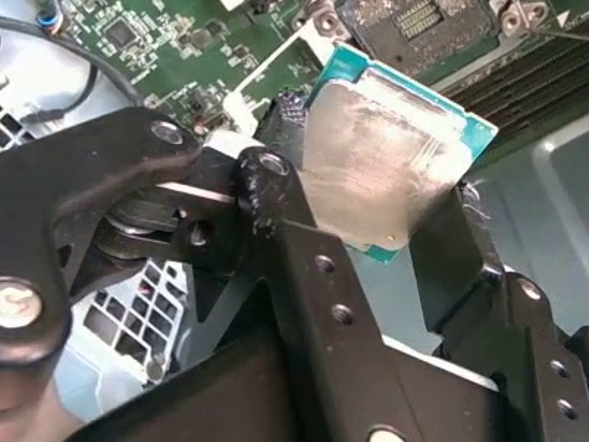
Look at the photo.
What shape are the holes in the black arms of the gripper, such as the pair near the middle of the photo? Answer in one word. Round
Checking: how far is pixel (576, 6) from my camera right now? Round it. 0.25 m
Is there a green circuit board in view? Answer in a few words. Yes, near the top.
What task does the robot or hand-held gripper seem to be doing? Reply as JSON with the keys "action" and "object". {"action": "removing or installing", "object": "computer processor"}
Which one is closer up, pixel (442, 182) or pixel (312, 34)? pixel (442, 182)
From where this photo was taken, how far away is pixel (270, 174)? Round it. 0.11 m
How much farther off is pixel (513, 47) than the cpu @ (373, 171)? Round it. 0.12 m
